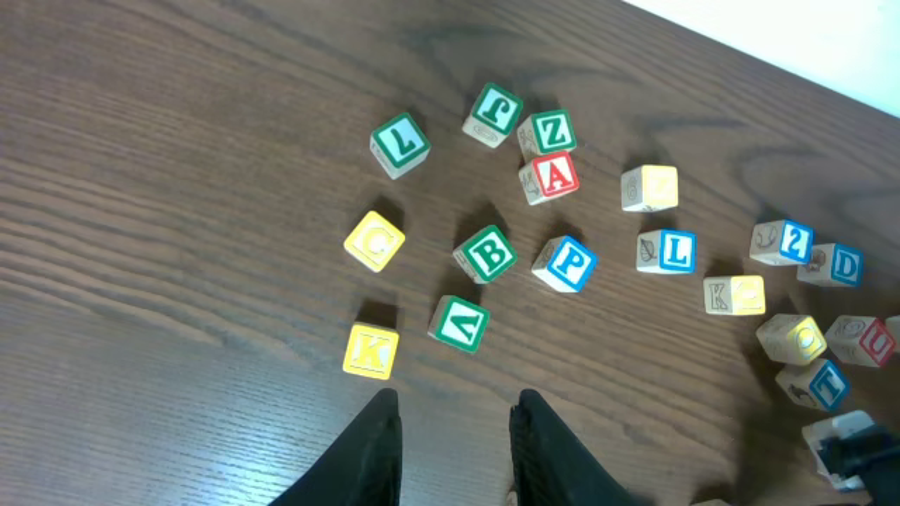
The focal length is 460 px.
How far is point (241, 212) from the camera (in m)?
0.309
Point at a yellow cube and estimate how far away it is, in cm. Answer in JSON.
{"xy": [373, 243], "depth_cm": 29.6}
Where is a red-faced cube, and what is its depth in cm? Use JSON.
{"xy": [549, 176], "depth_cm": 32.5}
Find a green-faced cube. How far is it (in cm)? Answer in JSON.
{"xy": [398, 142], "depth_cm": 30.4}
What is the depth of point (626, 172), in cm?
37.2
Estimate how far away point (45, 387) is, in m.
0.278
